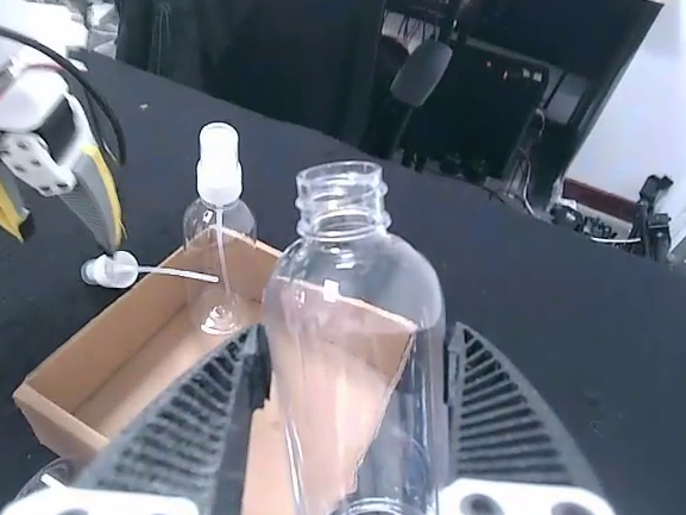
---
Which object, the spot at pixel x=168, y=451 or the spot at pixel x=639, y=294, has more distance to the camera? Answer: The spot at pixel x=639, y=294
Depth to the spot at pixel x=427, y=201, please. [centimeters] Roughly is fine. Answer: 45 cm
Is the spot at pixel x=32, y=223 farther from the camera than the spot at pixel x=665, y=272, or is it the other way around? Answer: The spot at pixel x=665, y=272
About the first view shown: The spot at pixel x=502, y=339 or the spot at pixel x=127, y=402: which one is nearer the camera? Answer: The spot at pixel x=127, y=402
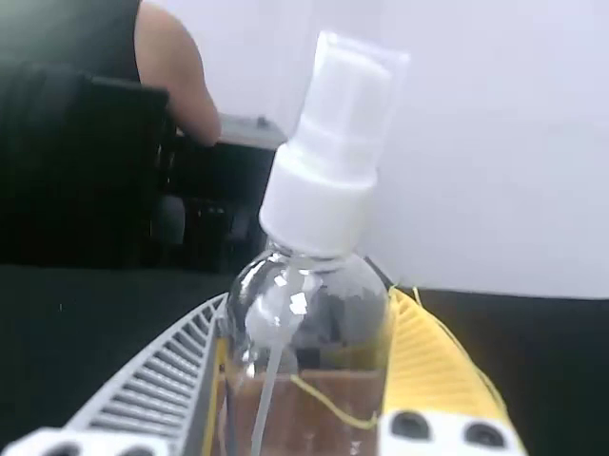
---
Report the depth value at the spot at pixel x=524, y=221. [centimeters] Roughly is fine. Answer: 86 cm
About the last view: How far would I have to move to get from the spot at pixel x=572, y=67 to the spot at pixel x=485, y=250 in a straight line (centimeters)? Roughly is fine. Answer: 39 cm
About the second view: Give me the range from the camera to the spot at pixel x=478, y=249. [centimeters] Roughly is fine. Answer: 98 cm
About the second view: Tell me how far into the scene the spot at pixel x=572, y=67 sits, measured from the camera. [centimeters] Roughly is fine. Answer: 78 cm
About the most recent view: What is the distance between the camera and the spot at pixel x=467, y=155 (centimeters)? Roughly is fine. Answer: 104 cm
